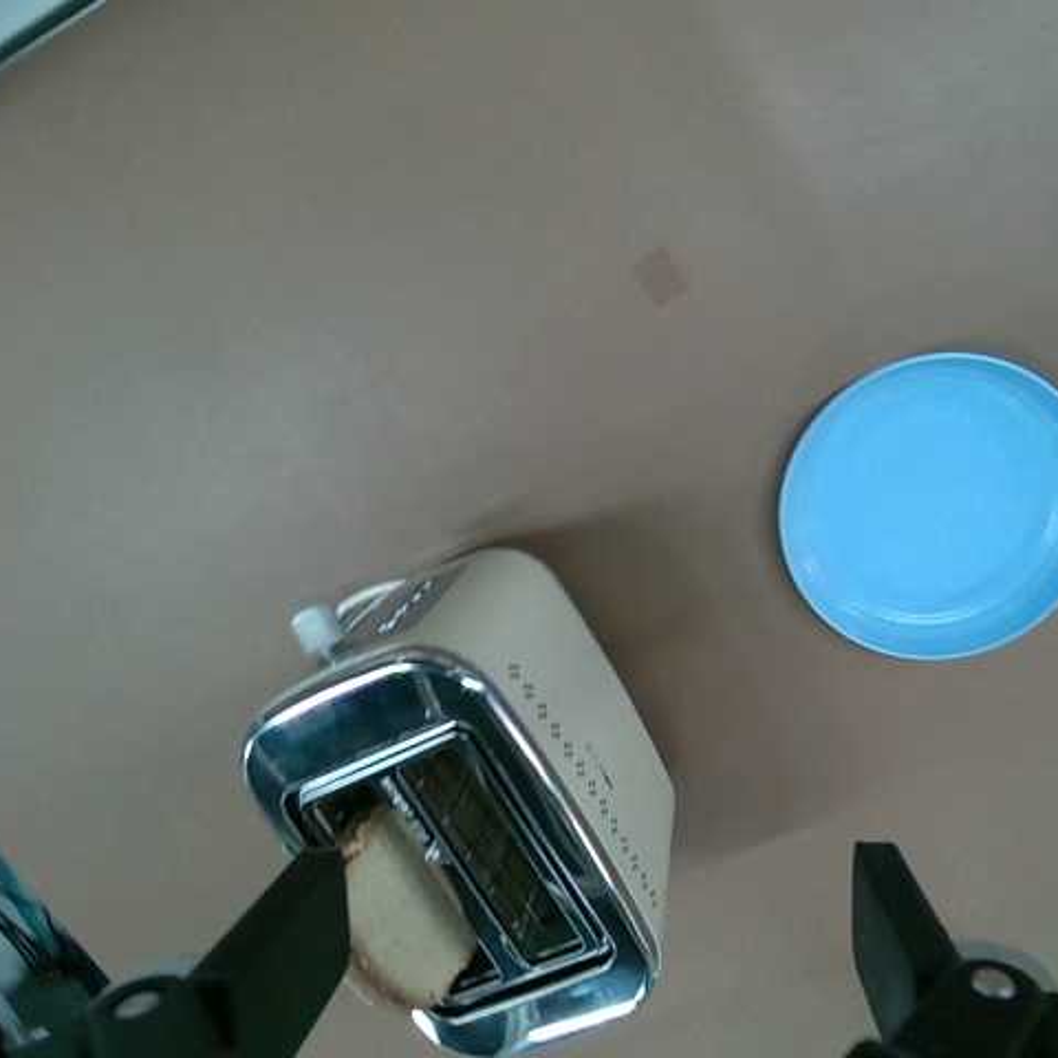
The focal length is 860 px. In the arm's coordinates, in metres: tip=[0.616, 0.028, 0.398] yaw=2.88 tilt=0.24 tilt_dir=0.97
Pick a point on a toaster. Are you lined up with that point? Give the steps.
Toaster: pixel (468, 706)
Where the gripper would land: (694, 435)
Offset right in the image ≈ -0.102 m
Offset up in the image ≈ -0.094 m
Image right, in the arm's axes = (cos(yaw), sin(yaw)) = (cos(2.88), sin(2.88)) = (-0.966, 0.259)
Image up, in the arm's axes = (-sin(yaw), cos(yaw)) = (-0.259, -0.966)
Move = offset right * image right + offset up * image up = -0.102 * (-0.966, 0.259) + (-0.094) * (-0.259, -0.966) = (0.123, 0.064) m
New position = tip + move = (0.616, 0.028) + (0.123, 0.064) = (0.739, 0.092) m
Distance to move = sqrt(0.123^2 + 0.064^2) = 0.139 m
Lined up (within 0.02 m)? 0.139 >= 0.02, so no
